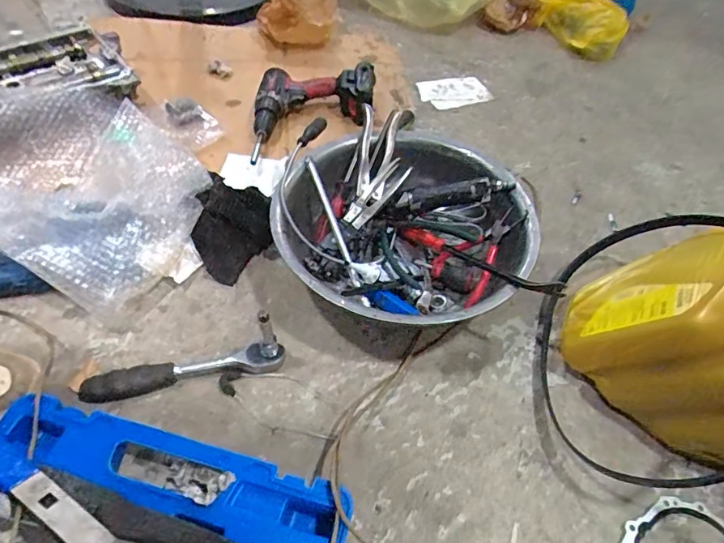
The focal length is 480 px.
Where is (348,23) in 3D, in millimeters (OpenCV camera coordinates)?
(-34, -629, 1216)

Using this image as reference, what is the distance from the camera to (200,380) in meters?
0.608

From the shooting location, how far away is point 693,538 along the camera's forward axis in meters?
0.545

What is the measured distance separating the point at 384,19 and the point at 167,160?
0.772 metres

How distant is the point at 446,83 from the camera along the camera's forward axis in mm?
1075

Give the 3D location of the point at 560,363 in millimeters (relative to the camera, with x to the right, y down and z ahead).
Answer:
(273, 127, 662)

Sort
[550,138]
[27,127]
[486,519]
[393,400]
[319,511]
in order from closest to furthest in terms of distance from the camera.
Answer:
1. [319,511]
2. [486,519]
3. [393,400]
4. [27,127]
5. [550,138]

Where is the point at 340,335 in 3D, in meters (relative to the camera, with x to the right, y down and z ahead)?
(-0.030, 0.091, 0.676)

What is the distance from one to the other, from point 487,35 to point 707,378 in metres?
1.060

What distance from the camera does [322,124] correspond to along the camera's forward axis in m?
0.876

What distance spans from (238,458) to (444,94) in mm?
865

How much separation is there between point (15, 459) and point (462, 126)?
927mm

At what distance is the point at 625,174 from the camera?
3.256ft

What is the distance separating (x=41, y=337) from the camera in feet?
2.095

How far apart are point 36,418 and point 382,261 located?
474mm

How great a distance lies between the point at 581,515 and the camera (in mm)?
551

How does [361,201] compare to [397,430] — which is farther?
[361,201]

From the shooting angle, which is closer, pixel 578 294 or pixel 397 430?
pixel 397 430

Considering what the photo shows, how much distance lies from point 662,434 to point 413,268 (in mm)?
388

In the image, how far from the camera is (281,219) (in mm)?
661

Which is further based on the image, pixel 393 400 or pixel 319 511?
pixel 393 400

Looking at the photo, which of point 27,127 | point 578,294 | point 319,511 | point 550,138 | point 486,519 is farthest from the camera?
point 550,138

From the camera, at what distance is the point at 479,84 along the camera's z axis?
3.603 ft
